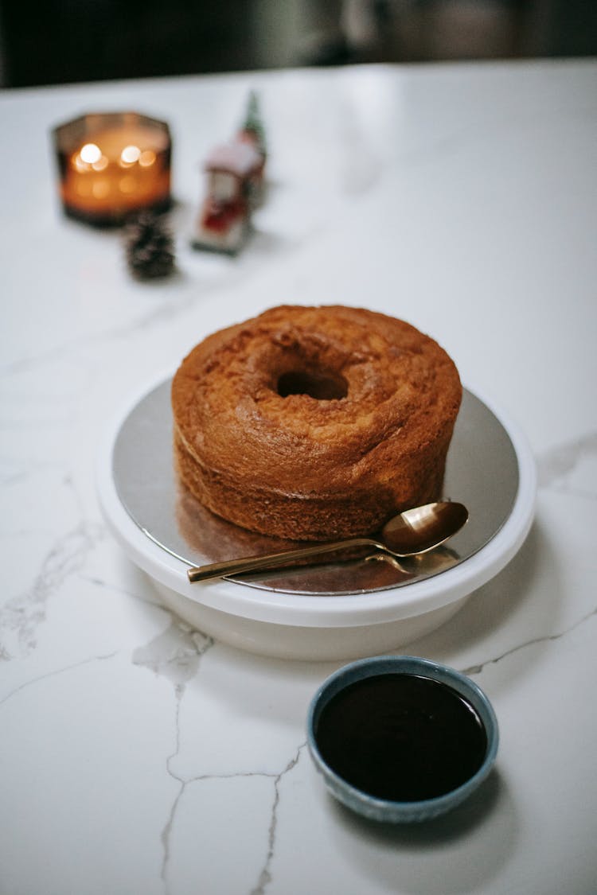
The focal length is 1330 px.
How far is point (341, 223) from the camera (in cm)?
117.9
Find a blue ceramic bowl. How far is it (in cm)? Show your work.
Location: (380, 803)
Edges: (307, 724), (495, 752)
Apparent span = √((495 - 307)² + (752 - 724)²) = 190 px
True span ≈ 8.8 cm
Distance from the camera = focal length · true span / apparent span = 1330 · 8.8 / 190 = 61.6 cm
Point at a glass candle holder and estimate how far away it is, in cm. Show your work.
Location: (113, 166)
Edges: (59, 174), (170, 157)
Apparent span = √((170 - 59)² + (174 - 157)²) = 112 px
True span ≈ 9.7 cm
Distance from the camera = focal length · true span / apparent span = 1330 · 9.7 / 112 = 115.2 cm
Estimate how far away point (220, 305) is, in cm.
104.4
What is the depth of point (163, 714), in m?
0.679
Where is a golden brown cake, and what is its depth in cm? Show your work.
Location: (314, 421)
Edges: (174, 434), (459, 405)
Apparent span = √((459 - 174)² + (434 - 405)²) = 286 px
True span ≈ 15.4 cm
Distance from the camera = focal length · true span / apparent span = 1330 · 15.4 / 286 = 71.6 cm
